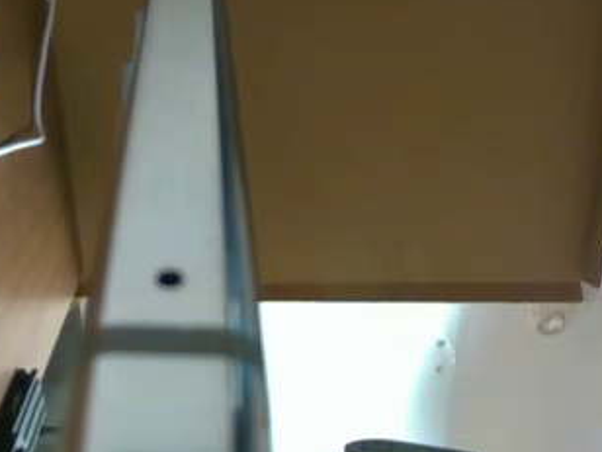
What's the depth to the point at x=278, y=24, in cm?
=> 84.2 centimeters
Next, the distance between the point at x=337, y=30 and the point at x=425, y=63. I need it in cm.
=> 12.8 centimeters
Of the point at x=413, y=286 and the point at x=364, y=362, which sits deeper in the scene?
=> The point at x=364, y=362
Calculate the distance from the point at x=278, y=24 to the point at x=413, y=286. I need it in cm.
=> 44.2 centimeters
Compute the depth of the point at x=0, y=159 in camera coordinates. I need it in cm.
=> 61.3 centimeters
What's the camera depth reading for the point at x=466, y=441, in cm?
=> 317.5 centimeters
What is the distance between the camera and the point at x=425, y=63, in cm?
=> 88.7 centimeters
